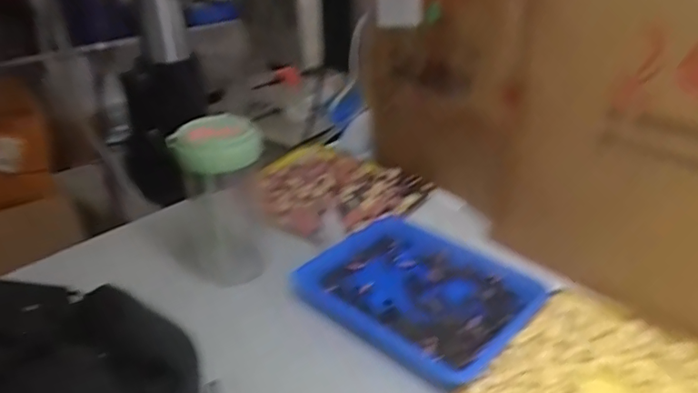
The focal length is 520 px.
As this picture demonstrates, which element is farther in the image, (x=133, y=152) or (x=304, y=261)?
(x=133, y=152)

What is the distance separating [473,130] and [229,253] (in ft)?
1.093

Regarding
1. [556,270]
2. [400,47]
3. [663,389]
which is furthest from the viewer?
[400,47]

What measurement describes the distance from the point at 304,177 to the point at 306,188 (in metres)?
0.041

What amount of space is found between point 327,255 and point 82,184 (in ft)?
2.445

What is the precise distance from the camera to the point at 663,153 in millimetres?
468

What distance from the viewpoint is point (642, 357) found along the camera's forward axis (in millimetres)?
460

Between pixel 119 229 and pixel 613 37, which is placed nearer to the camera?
pixel 613 37

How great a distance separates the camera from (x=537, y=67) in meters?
0.531

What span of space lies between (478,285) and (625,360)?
0.150m

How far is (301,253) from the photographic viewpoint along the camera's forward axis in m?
0.577

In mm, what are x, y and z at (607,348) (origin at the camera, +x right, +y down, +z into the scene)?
(231, 136, 466)

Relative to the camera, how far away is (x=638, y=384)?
0.437m

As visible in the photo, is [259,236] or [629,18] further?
[259,236]

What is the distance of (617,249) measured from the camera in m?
0.503

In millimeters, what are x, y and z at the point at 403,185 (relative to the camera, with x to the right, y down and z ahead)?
(78, -16, 742)

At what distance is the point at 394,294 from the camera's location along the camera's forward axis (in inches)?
21.31

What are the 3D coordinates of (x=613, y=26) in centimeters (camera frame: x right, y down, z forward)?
(23.8, -15.3, 47.0)

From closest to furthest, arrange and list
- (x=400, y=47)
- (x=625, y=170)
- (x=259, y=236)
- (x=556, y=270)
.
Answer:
1. (x=625, y=170)
2. (x=556, y=270)
3. (x=259, y=236)
4. (x=400, y=47)

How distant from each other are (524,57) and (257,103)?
700mm

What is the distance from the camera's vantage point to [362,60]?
817 millimetres

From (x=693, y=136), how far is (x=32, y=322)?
0.615 metres

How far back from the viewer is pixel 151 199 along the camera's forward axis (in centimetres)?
101.4
